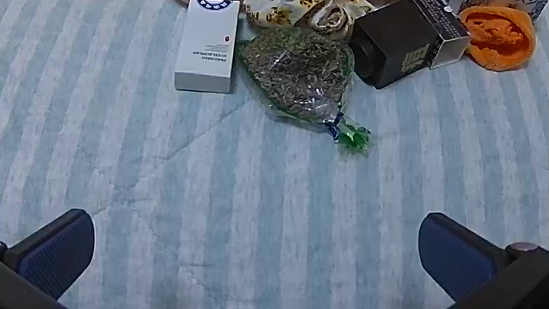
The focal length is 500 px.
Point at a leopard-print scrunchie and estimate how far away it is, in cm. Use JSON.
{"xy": [308, 7], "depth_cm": 26.1}
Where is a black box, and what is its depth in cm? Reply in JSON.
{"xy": [397, 49], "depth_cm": 26.7}
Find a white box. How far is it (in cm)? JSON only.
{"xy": [206, 54], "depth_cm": 27.4}
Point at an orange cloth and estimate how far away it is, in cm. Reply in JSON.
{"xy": [500, 37], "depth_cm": 29.2}
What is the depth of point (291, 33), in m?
0.267
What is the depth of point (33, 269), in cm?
10.3
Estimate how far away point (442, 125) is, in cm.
27.0
